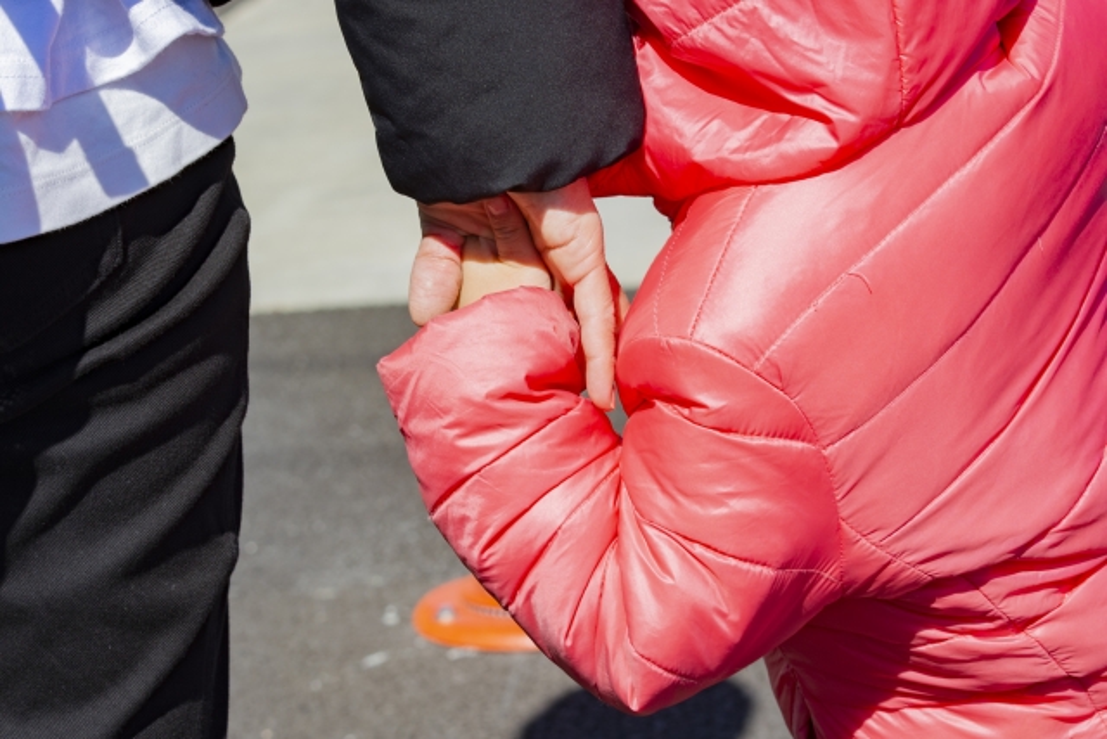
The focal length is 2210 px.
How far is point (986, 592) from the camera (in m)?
1.010
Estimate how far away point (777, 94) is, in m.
0.950
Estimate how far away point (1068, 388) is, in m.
1.001
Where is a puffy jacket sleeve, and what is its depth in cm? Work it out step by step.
Position in the image: (611, 504)
Opposite edges: (400, 348), (808, 618)
Apparent size = √((808 - 400)² + (618 - 348)²) = 489 px
True size ≈ 22.0 cm
Depth = focal length × true size / apparent size = 2210 × 22.0 / 489 = 99.4 cm
